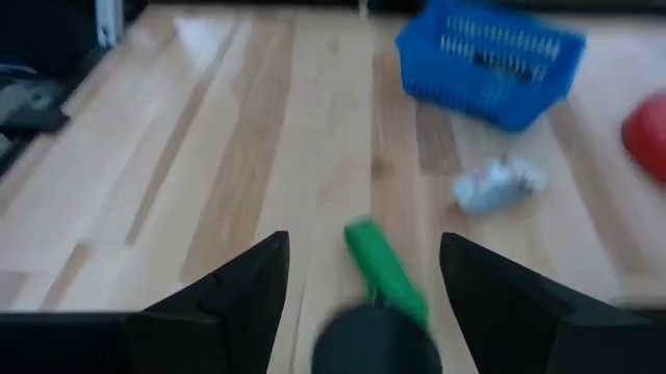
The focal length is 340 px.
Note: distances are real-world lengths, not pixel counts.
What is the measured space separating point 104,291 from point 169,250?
0.048 m

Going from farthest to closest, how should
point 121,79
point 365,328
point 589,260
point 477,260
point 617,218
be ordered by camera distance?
point 121,79 → point 617,218 → point 589,260 → point 365,328 → point 477,260

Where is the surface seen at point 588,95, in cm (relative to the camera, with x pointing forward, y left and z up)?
(35.6, -27.1, 10.0)

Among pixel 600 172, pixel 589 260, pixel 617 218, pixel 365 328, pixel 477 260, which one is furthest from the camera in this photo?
pixel 600 172

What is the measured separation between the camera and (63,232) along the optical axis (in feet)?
0.857

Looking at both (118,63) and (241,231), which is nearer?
(241,231)

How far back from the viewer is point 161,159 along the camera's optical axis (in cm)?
30.6

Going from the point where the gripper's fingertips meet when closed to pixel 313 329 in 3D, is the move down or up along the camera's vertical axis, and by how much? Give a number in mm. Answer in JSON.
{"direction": "down", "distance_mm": 73}

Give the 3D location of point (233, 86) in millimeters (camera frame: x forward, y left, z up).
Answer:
(368, 109, 112)

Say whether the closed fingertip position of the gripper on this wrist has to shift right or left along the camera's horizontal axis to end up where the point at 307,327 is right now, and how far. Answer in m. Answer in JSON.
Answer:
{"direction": "left", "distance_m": 0.027}

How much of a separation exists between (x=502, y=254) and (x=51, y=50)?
0.520 m

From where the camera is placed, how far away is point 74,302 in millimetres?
229

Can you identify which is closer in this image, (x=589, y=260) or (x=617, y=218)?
(x=589, y=260)

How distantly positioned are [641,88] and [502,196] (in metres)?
0.252

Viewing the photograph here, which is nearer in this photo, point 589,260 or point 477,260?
point 477,260

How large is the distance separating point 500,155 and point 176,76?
0.351 meters

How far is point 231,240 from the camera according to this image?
257 mm

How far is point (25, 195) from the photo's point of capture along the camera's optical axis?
0.282m

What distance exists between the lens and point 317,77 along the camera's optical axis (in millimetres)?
376

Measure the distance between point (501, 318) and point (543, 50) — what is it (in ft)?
1.196

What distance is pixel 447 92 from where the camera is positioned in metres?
0.327

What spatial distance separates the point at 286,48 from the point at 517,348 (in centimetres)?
41.1

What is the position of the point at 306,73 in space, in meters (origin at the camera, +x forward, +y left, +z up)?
(0.381, 0.030, 0.131)

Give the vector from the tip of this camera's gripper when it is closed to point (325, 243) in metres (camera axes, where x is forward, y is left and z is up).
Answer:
(0.145, 0.017, -0.023)

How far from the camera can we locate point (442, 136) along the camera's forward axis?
320 millimetres

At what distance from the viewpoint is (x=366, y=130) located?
0.326 meters

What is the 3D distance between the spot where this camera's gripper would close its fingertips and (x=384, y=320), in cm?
3.3
